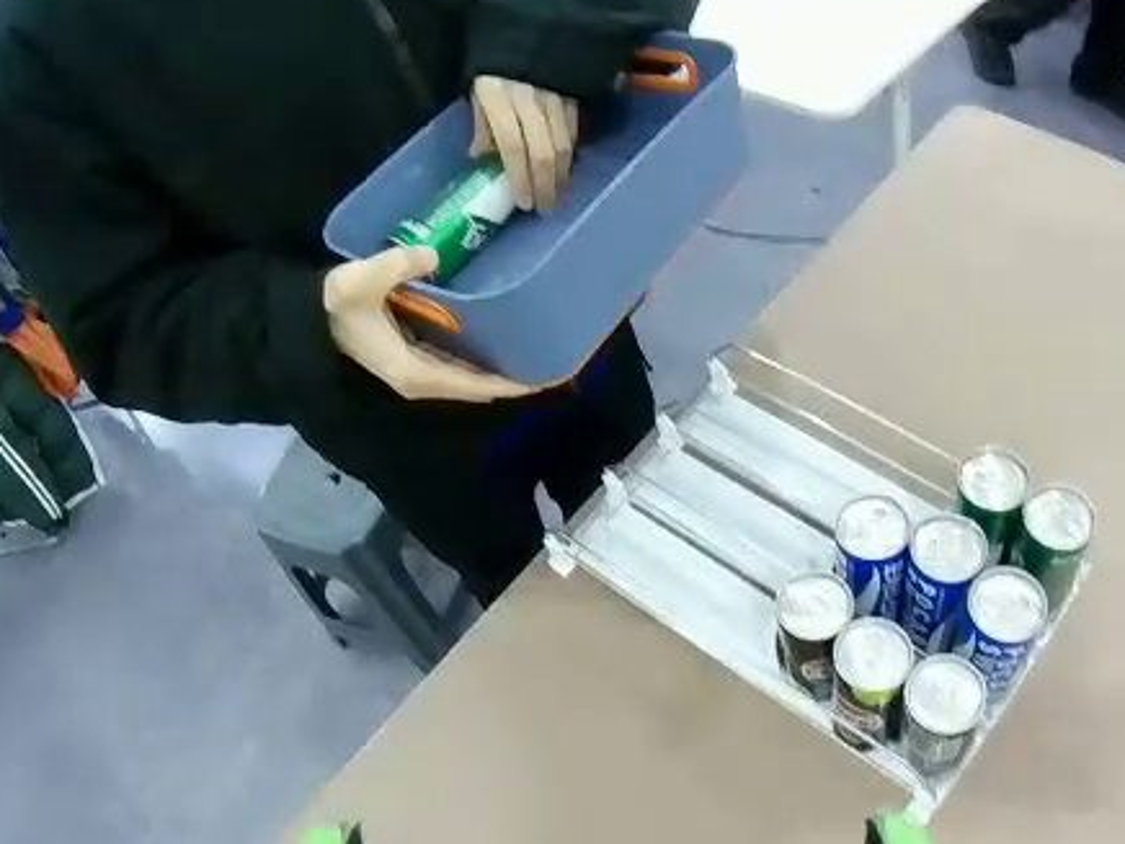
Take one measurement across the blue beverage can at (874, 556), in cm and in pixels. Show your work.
Physical size ≈ 4.7 cm
Edges: (837, 553), (906, 559)
Size in pixels = √((906 - 837)² + (559 - 553)²) = 69 px
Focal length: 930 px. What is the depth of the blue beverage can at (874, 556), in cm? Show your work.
Depth = focal length × physical size / size in pixels = 930 × 4.7 / 69 = 63.3 cm
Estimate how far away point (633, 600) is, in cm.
76.6
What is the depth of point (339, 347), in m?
0.558
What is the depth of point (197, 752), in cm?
178.5
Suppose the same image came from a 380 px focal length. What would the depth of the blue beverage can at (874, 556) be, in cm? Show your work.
Depth = focal length × physical size / size in pixels = 380 × 4.7 / 69 = 25.9 cm
